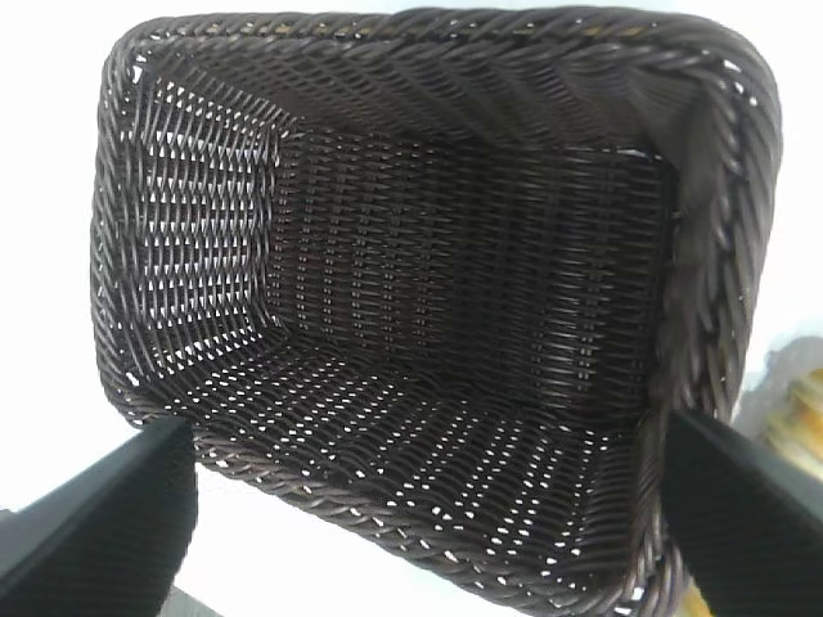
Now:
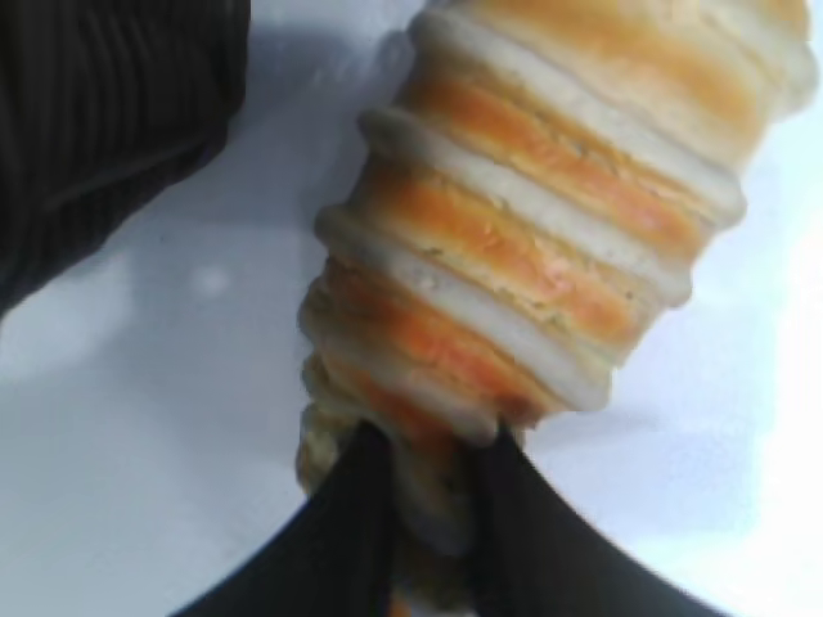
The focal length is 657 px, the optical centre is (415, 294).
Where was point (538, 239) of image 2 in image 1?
out of view
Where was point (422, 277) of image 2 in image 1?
out of view
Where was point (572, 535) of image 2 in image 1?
on the gripper
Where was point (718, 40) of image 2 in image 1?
out of view
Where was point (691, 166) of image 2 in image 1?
out of view
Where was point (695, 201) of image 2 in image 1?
out of view
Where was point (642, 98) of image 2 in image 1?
out of view
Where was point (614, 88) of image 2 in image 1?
out of view
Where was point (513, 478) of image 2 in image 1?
on the gripper
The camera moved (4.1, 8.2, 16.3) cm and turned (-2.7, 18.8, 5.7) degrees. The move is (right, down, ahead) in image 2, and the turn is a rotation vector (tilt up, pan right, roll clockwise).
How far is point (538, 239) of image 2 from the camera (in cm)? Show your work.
Same point in image 1: out of view, so can't triangulate
Depth by eye ~ 9.5 cm
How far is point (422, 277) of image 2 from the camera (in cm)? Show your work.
Same point in image 1: out of view, so can't triangulate
Depth by eye ~ 9.6 cm
